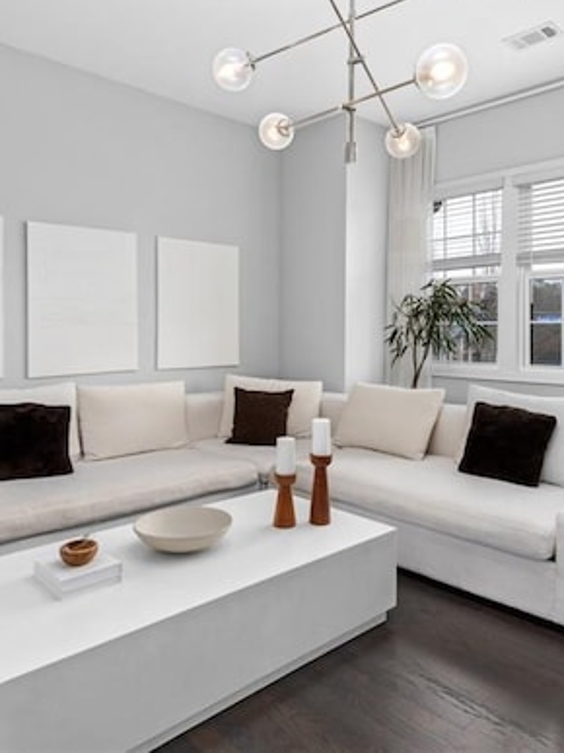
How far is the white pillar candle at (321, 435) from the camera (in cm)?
237.3
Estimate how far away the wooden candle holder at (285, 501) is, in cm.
240.8
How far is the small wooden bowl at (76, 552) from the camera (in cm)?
189.6
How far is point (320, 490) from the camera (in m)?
2.441
